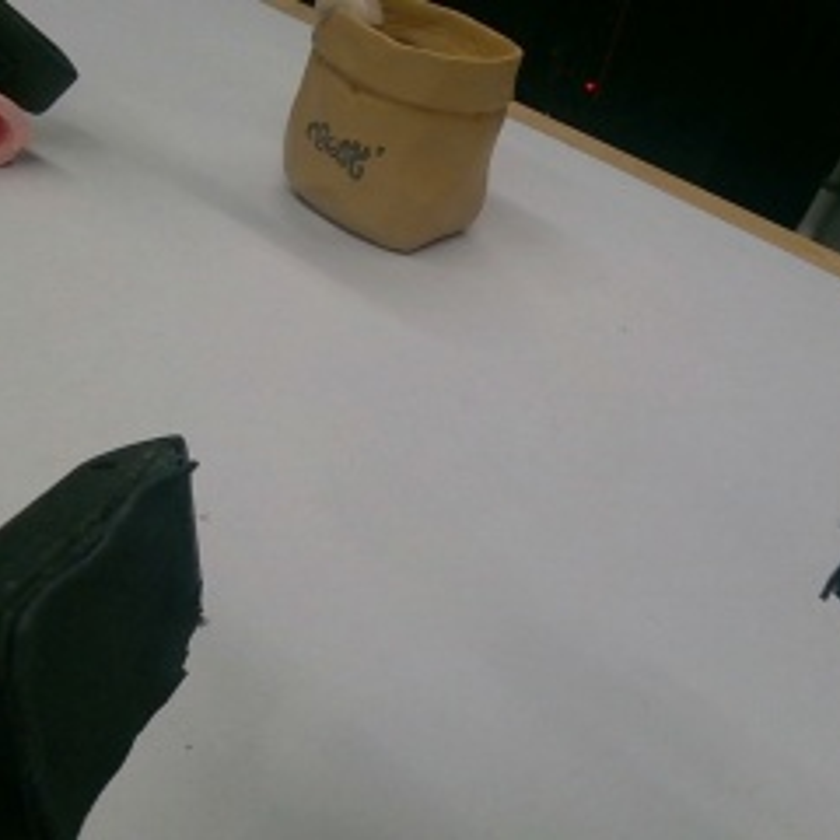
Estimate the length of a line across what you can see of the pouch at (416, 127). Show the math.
Physical size ≈ 7.9 cm
Edge pixels: (296, 99), (493, 145)
Size in pixels = √((493 - 296)² + (145 - 99)²) = 202 px
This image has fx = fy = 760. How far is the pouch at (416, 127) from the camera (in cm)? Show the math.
Distance = focal length · physical size / size in pixels = 760 · 7.9 / 202 = 29.7 cm
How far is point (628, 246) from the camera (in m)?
0.36
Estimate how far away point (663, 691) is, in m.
0.17
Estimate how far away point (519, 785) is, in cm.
14.9
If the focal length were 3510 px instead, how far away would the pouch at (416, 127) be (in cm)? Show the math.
Distance = focal length · physical size / size in pixels = 3510 · 7.9 / 202 = 137.3 cm
